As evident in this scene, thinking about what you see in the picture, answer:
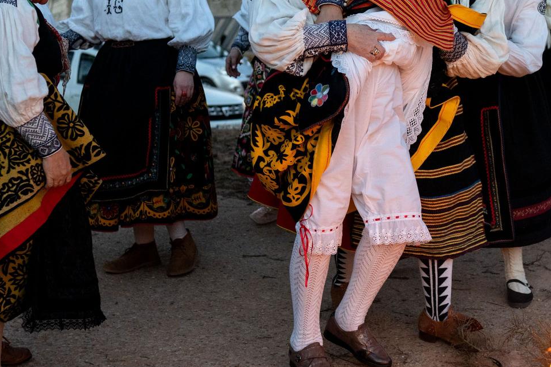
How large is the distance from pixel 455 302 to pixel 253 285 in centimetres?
106

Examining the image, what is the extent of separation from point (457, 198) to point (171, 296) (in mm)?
1703

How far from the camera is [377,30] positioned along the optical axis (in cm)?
310

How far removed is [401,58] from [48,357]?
73.9 inches

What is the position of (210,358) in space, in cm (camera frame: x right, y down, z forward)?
(-26, 71, 369)

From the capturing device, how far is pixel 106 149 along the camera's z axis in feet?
15.3

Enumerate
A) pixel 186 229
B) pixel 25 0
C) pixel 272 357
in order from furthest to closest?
pixel 186 229, pixel 272 357, pixel 25 0

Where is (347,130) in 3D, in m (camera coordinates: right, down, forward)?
(0.26, -0.19, 3.15)

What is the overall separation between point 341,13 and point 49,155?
3.65ft

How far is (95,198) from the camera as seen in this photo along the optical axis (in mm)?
4746

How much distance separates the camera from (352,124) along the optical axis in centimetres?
315

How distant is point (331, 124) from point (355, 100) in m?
0.12

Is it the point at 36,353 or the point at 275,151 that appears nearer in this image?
the point at 275,151

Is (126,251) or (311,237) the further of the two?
(126,251)

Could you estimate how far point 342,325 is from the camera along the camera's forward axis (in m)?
3.53

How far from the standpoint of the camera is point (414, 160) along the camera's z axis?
11.2ft

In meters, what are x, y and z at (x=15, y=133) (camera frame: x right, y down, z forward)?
(-0.87, -0.17, 3.07)

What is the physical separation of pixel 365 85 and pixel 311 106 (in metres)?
0.22

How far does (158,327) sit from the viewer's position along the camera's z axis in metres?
4.08

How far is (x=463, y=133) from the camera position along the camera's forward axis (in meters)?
3.55

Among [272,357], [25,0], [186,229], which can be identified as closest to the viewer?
[25,0]

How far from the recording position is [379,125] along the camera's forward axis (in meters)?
3.20
